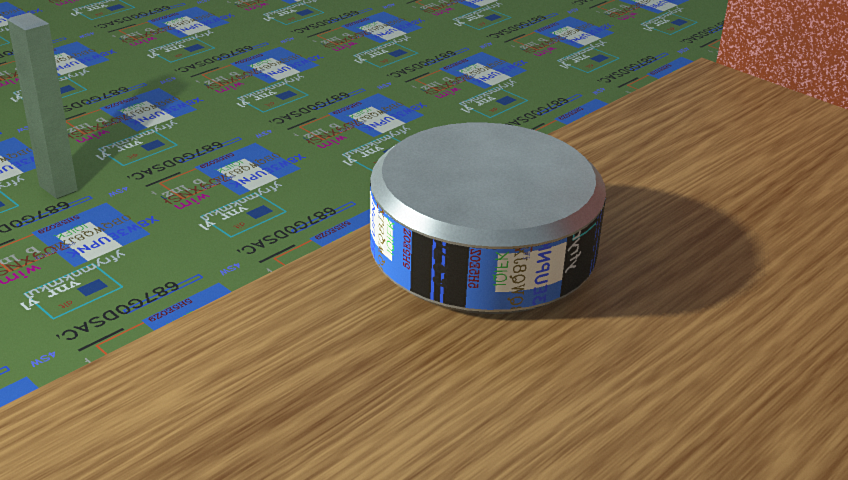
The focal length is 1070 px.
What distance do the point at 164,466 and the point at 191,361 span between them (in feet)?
0.153

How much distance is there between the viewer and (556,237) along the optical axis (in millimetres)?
359

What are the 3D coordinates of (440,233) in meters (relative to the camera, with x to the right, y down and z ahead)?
(0.005, -0.002, 0.357)

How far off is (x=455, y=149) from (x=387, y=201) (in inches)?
1.67

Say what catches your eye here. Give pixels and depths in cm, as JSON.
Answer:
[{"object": "can", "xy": [486, 217], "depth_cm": 36.1}]

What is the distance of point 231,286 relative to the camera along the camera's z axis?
5.221 ft

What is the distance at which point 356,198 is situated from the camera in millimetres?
1811

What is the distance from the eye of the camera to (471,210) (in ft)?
1.196

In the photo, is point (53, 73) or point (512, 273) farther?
point (53, 73)

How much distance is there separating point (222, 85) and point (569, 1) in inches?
36.19

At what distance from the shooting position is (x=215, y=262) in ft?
5.386

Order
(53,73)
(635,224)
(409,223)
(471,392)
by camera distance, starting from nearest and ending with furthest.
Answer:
1. (471,392)
2. (409,223)
3. (635,224)
4. (53,73)

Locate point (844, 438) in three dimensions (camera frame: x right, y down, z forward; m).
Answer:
(0.128, 0.060, 0.328)

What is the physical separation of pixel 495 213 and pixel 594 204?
3.7 centimetres

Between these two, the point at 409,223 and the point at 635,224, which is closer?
the point at 409,223

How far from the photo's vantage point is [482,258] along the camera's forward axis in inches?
14.04

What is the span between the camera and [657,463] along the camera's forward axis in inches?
12.45

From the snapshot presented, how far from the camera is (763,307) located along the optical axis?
15.05 inches
